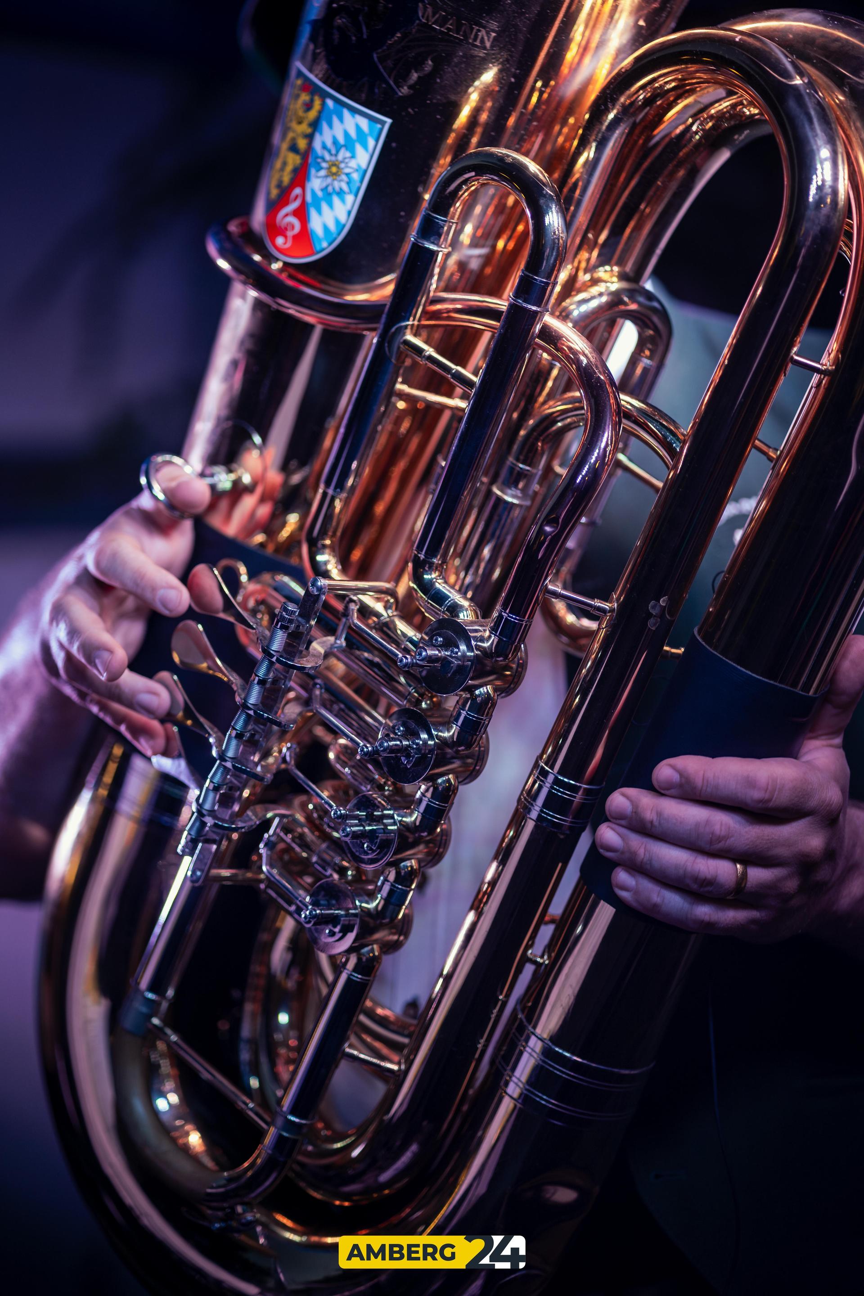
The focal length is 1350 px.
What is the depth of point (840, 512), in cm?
55.2
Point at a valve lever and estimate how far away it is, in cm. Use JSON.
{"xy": [202, 656], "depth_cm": 69.0}
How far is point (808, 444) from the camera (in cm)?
55.6
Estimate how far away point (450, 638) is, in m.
0.575
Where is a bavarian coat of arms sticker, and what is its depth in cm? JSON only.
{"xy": [319, 167], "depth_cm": 64.7}
